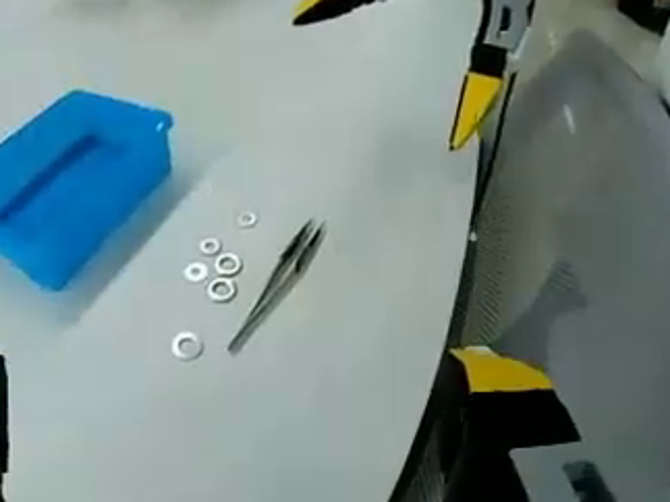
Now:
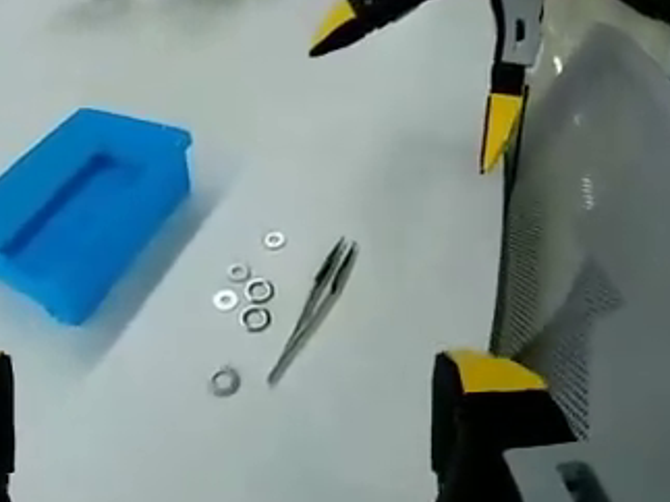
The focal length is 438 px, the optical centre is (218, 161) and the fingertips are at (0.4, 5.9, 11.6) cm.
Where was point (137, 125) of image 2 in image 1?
[125, 107]
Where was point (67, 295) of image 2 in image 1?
[50, 263]
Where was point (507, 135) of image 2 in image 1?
[482, 114]
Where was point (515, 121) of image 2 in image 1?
[494, 102]
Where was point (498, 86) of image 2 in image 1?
[477, 66]
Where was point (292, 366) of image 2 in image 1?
[254, 336]
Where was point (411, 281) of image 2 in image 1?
[377, 263]
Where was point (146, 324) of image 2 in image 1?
[121, 291]
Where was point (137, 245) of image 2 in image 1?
[118, 219]
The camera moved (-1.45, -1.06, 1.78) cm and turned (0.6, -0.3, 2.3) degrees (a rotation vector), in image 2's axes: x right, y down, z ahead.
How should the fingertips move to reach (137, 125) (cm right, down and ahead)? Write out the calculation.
Match in image 1: (125, 107)
Lens distortion: too large to triangulate
Depth ~ 35.9 cm
Right of the camera = (x - centre x) * depth / focal length = (137 - 218) * 35.9 / 438 = -6.6 cm
Down from the camera = (y - centre y) * depth / focal length = (125 - 161) * 35.9 / 438 = -3.0 cm
From the fingertips = (right, down, depth) - fingertips = (-6.6, -3.0, 35.9) - (0.4, 5.9, 11.6) = (-7.0, -8.9, 24.3) cm
If I closed now, would that point be between the fingertips? no
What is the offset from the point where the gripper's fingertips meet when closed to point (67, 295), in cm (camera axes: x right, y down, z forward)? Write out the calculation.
Match in image 1: (50, 263)
Lens distortion: too large to triangulate
Depth ~ 24.6 cm
Right of the camera ~ -9.2 cm
Down from the camera ~ 8.1 cm
From the fingertips = (right, down, depth) - fingertips = (-9.2, 8.1, 24.6) - (0.4, 5.9, 11.6) = (-9.6, 2.2, 13.0) cm
If I closed now, would that point be between the fingertips? no
